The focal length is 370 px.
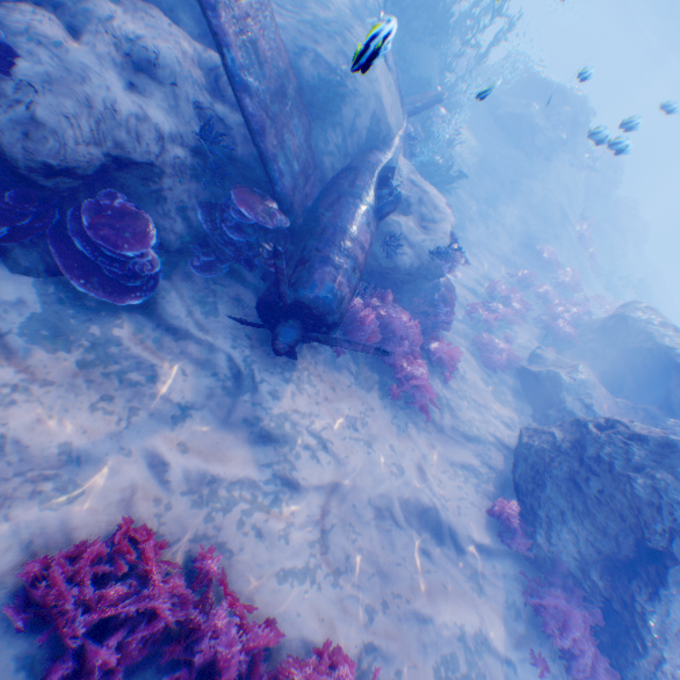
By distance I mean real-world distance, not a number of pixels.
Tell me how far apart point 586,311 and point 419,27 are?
47.2 feet

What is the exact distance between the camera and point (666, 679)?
6401 mm

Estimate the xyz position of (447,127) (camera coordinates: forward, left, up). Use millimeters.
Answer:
(16731, -4977, 9857)

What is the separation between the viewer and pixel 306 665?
4.44 meters

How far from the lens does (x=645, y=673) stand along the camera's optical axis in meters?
6.50

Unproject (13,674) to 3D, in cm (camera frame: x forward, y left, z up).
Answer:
(319, 266, -273)

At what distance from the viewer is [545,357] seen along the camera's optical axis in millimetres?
12933

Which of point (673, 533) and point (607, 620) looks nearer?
point (673, 533)

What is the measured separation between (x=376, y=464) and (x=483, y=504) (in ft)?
9.06

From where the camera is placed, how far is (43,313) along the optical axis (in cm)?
472

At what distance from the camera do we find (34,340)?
4.55 metres

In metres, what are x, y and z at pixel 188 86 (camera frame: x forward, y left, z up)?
(5.76, 2.37, 3.99)

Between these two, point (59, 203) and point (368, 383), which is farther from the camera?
point (368, 383)

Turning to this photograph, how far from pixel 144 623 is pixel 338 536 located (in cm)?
290

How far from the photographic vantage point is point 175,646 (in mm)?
3739

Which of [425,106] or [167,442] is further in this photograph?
[425,106]

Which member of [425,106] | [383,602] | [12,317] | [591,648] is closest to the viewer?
[12,317]

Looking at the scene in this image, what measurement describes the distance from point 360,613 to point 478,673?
2.23m

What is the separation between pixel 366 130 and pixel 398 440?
24.1 ft

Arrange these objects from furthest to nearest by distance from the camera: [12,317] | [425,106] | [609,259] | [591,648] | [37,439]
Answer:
[609,259]
[425,106]
[591,648]
[12,317]
[37,439]

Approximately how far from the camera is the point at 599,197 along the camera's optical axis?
27945 millimetres

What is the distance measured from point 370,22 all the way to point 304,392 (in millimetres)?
13059

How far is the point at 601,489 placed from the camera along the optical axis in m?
6.81
